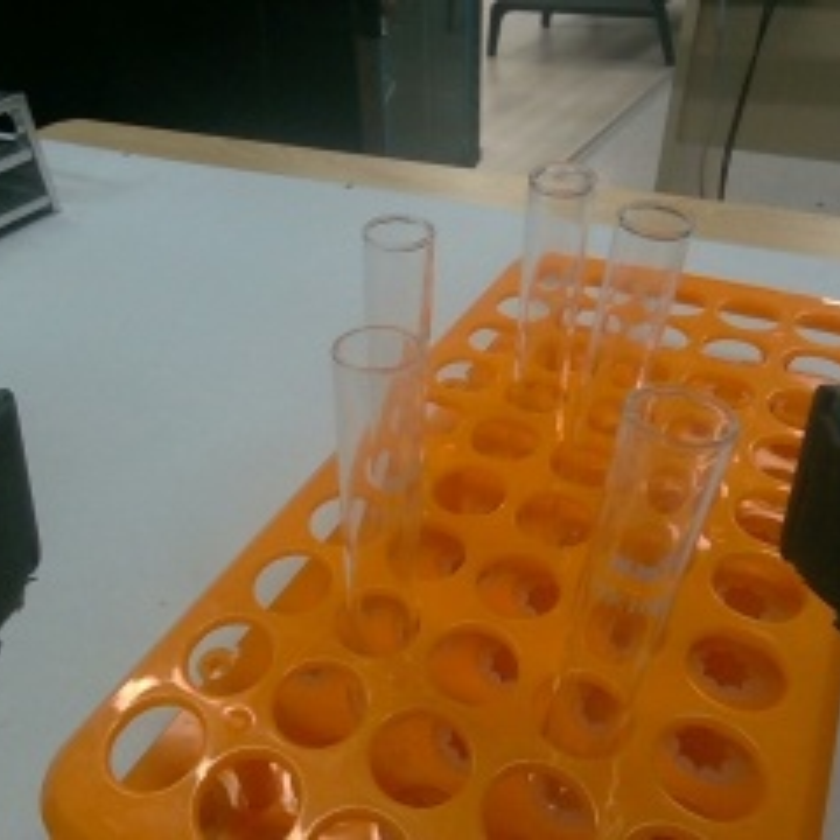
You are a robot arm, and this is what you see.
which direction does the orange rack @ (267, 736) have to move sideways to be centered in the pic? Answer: right
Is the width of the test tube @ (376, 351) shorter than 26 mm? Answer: yes
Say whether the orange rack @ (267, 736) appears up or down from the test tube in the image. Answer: down
